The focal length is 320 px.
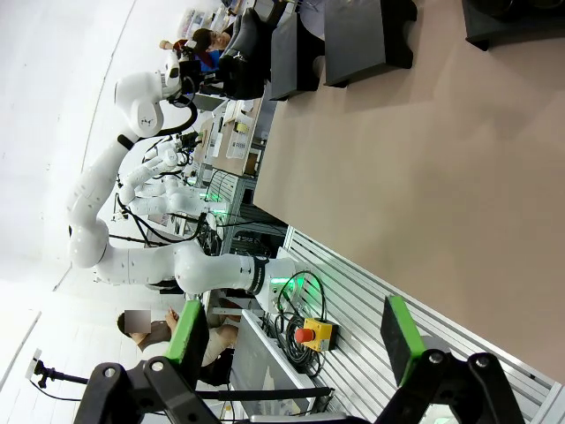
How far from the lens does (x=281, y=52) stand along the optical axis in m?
0.897

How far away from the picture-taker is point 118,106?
70.9 cm

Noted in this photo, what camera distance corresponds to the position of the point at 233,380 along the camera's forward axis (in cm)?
127.1

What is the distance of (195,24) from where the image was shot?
185.49 inches

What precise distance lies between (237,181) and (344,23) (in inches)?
61.26

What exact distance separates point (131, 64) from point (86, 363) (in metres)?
4.457

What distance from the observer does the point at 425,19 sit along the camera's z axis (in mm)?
482

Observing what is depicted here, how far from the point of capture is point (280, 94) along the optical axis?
0.929 meters

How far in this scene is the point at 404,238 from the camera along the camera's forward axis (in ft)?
1.561

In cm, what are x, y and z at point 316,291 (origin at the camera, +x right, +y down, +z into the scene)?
(9.7, 21.8, 92.6)

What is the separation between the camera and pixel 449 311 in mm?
369

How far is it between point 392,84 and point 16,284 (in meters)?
4.927

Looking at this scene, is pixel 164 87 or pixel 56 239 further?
pixel 56 239

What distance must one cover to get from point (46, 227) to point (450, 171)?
5413 millimetres

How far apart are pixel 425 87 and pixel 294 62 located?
0.465m

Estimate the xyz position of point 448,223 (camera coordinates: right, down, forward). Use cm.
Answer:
(22.8, 0.7, 40.4)

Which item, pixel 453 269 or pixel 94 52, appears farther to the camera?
pixel 94 52

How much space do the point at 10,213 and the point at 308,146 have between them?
17.451 feet

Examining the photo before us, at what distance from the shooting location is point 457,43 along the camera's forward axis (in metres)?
0.409

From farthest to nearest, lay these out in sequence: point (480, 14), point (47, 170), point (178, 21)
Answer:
1. point (178, 21)
2. point (47, 170)
3. point (480, 14)

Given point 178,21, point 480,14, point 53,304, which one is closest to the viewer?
point 480,14

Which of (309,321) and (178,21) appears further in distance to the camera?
(178,21)

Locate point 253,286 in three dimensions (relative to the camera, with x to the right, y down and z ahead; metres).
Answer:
(-0.095, 0.217, 0.997)
